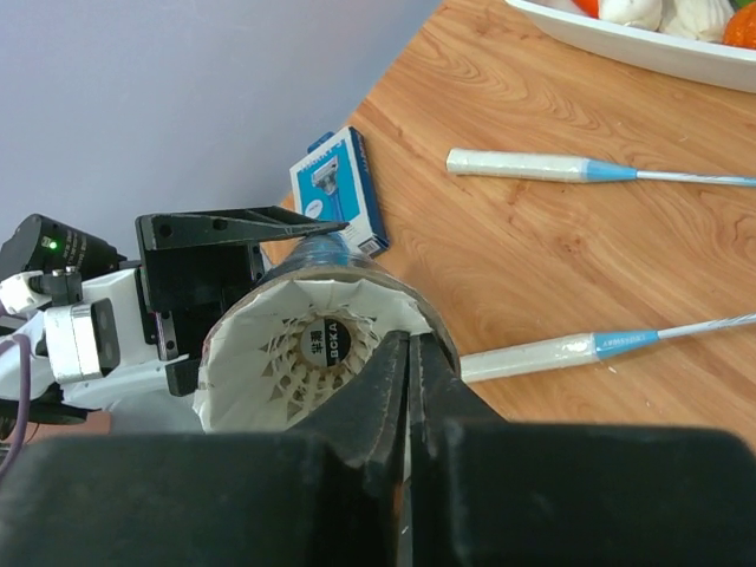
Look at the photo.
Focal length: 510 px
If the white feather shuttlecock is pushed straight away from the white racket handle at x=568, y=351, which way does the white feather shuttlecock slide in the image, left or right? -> left
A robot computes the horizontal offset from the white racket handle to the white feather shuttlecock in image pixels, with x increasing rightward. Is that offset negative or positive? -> negative
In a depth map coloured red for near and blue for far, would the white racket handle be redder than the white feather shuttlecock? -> no
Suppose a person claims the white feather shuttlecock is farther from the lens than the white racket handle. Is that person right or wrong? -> wrong
